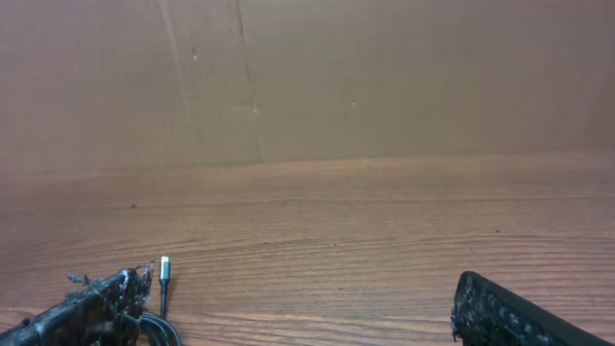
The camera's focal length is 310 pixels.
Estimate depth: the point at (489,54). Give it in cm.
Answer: ~52.9 cm.
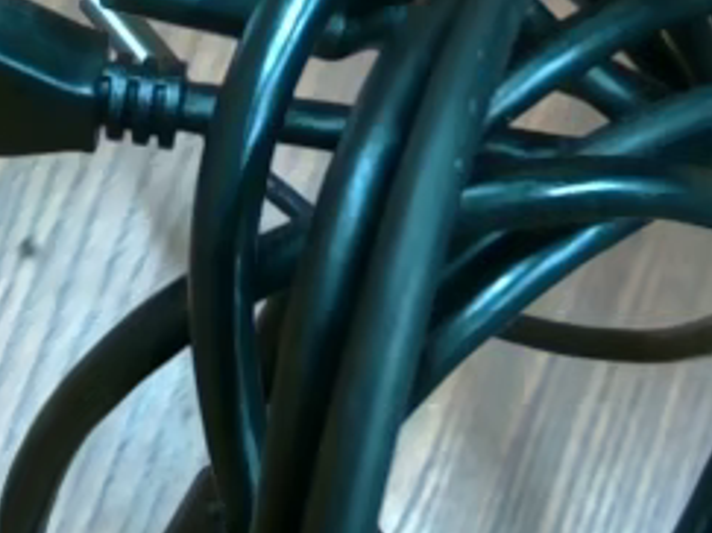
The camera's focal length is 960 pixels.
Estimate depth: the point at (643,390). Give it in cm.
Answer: ~28.1 cm.
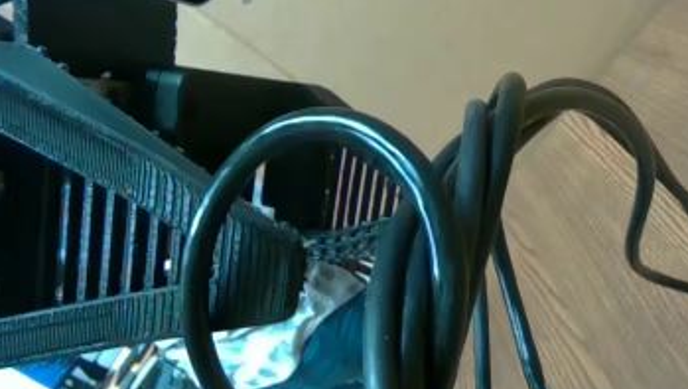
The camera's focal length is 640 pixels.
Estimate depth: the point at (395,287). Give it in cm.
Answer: ~8.3 cm.
